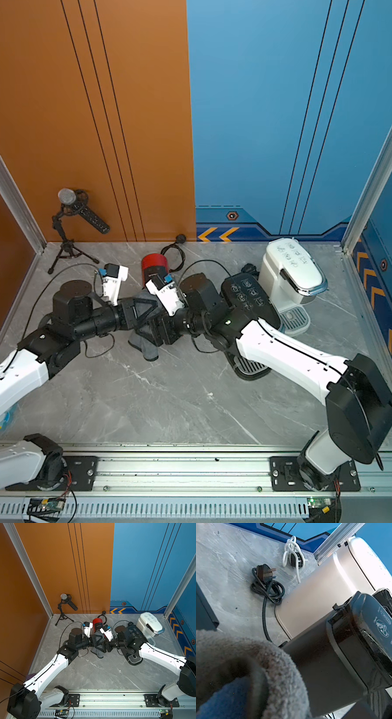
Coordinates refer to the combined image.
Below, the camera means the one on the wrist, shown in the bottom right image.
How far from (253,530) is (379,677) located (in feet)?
1.854

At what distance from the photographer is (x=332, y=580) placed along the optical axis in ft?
1.348

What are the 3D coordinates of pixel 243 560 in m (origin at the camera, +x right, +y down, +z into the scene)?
(-0.118, -0.132, 0.532)

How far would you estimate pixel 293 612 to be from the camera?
0.482 metres

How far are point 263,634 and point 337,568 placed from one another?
197 mm

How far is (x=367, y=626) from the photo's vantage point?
0.245 m

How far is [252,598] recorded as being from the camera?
1.607 feet

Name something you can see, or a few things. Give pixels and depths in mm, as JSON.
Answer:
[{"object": "black coffee machine", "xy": [329, 658], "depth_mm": 269}]

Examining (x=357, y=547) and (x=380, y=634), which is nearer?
(x=380, y=634)

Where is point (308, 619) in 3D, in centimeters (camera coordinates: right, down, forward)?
(3.4, -0.2, 46.8)

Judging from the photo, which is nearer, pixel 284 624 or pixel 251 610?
pixel 251 610

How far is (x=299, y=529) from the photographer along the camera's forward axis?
0.739 meters

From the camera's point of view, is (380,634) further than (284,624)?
No

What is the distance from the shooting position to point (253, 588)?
0.498 m

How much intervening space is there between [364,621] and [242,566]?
35.9 centimetres

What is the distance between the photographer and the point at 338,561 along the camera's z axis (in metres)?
0.403

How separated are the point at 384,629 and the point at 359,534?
2.067ft

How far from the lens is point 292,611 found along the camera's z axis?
1.584 feet
